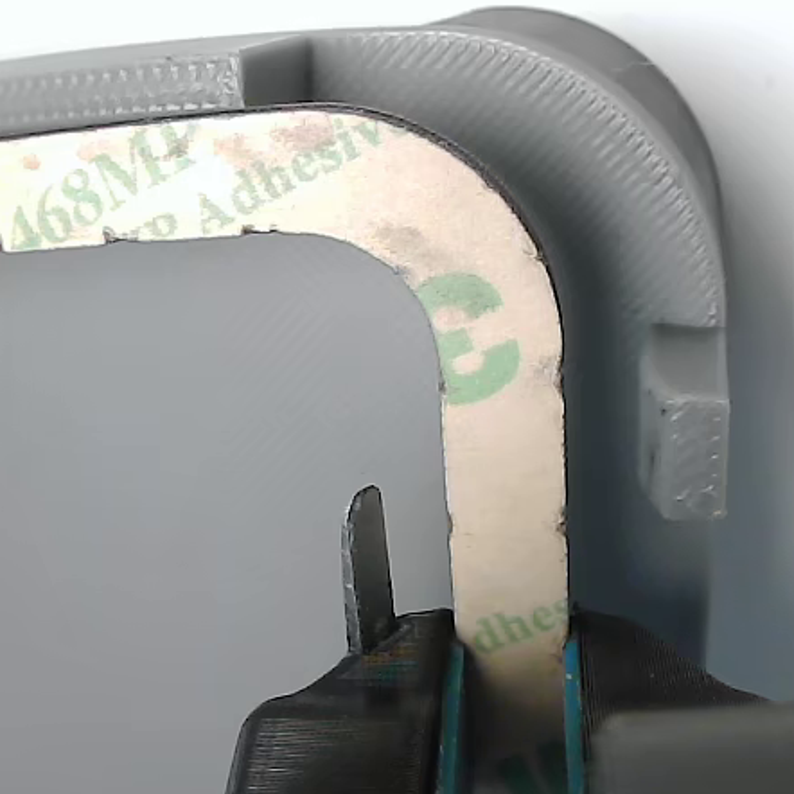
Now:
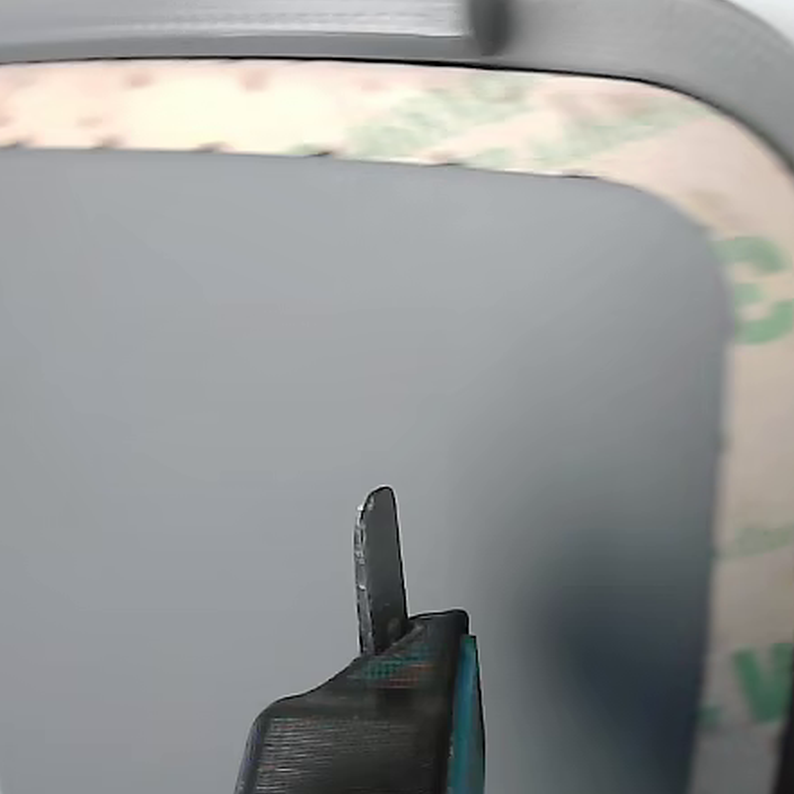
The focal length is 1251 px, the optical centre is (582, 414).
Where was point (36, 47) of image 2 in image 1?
out of view
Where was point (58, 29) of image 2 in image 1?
out of view
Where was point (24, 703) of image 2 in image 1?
out of view
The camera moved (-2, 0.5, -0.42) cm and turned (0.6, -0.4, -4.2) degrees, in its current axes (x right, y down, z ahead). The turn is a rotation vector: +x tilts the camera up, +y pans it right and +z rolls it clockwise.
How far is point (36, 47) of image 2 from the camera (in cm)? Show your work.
In image 1: out of view, so can't triangulate
Depth: about 11.6 cm
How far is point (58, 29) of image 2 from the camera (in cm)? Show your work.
In image 1: out of view, so can't triangulate
Depth: about 11.4 cm
